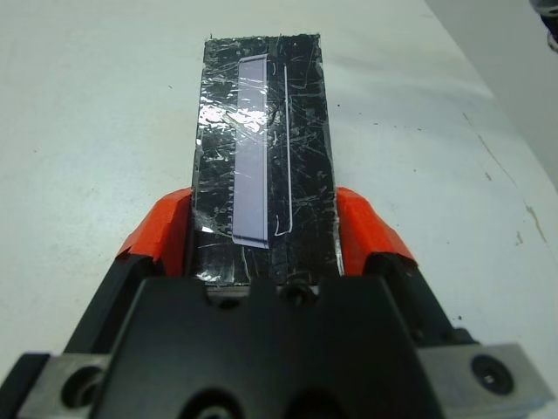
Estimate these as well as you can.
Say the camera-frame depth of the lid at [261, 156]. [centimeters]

About 11.8 cm from the camera.

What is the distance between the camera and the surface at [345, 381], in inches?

Depth: 1.7 in.

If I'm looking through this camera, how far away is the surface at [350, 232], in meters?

It's about 0.099 m away.

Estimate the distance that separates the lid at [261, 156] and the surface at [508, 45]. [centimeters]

Close to 32.6 cm.

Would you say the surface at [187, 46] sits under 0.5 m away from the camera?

yes

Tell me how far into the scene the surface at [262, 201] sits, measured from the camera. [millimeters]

I'd say 111 mm.

